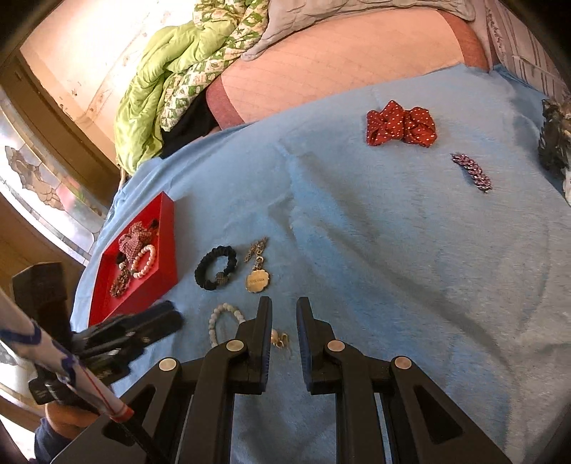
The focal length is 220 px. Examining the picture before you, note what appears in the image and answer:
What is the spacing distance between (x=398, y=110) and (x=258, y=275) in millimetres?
244

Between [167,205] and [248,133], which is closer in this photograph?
[167,205]

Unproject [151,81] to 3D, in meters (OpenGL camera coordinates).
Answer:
(-0.421, 0.531, -0.458)

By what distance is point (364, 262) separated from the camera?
0.161m

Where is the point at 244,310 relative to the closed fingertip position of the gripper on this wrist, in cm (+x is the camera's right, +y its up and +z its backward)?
(-3.5, -2.2, -6.0)

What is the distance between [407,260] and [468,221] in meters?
0.069

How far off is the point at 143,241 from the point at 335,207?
13.47 inches

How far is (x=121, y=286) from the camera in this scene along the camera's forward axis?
0.314 metres

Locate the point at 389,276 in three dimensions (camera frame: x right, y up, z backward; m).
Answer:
(0.079, -0.022, -0.146)

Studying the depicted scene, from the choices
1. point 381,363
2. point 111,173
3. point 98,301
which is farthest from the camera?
point 111,173

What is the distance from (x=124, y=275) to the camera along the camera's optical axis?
33.7cm

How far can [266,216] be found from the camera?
0.815ft

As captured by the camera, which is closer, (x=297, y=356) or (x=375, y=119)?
(x=297, y=356)

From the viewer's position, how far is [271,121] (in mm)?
438

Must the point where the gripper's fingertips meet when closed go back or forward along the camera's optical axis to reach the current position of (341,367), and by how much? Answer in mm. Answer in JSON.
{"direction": "back", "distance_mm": 63}

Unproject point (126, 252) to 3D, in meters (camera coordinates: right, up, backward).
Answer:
(-0.294, -0.013, -0.339)

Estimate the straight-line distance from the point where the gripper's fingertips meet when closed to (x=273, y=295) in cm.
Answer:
5.6

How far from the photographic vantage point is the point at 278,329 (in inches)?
6.44

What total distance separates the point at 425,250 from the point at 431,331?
6.3 cm

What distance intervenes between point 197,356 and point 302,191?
208 mm

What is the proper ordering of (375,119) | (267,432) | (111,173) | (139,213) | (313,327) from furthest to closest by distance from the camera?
(111,173), (139,213), (375,119), (267,432), (313,327)

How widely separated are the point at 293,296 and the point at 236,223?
0.435ft

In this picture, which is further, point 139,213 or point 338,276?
point 139,213

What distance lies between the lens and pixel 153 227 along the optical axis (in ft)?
1.196

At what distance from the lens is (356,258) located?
166 millimetres

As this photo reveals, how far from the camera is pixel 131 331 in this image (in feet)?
0.443

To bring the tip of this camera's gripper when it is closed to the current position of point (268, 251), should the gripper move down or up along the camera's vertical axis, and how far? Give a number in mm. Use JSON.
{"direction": "up", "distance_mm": 31}
